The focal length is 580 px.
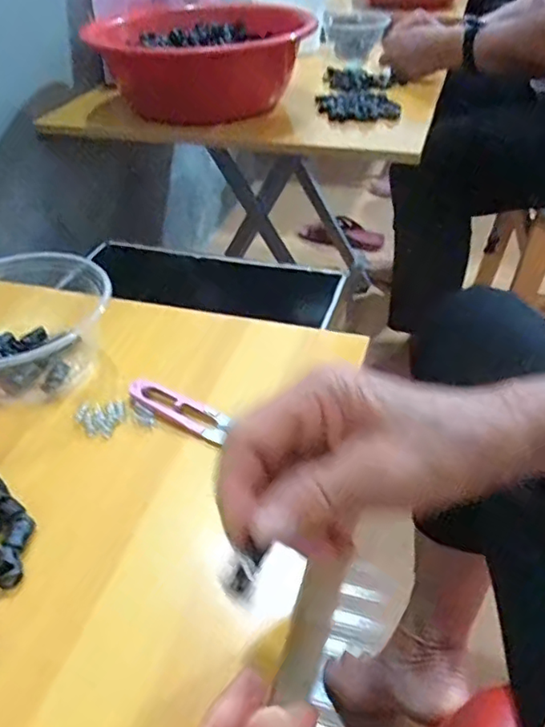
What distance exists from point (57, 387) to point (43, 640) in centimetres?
18.5

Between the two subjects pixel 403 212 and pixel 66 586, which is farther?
pixel 403 212

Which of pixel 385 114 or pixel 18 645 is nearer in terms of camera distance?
pixel 18 645

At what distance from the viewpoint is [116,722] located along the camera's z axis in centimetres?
25.7

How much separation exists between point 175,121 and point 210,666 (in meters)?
0.807

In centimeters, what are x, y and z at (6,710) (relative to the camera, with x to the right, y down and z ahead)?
(-12.0, 15.6, 26.3)

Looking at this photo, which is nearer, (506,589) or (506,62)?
(506,589)

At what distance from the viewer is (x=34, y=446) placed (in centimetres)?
38.7

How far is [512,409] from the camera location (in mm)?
250

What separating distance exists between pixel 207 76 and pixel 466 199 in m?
0.455

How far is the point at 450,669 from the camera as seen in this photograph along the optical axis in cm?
60.0

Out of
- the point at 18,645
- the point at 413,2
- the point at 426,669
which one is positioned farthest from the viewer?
the point at 413,2

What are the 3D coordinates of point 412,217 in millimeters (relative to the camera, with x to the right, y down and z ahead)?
(233, -243, 968)

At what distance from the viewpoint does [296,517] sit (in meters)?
0.225

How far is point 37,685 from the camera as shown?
0.272m

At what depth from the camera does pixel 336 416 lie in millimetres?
235

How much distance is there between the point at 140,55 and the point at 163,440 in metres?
0.642

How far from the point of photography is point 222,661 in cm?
27.4

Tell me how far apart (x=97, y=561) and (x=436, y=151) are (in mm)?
837

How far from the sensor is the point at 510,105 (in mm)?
984

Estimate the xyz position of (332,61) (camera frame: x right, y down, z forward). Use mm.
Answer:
(121, -614, 1181)

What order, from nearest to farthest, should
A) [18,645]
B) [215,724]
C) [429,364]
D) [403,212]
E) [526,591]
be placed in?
[215,724]
[18,645]
[526,591]
[403,212]
[429,364]

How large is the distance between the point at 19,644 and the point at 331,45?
1.204 meters
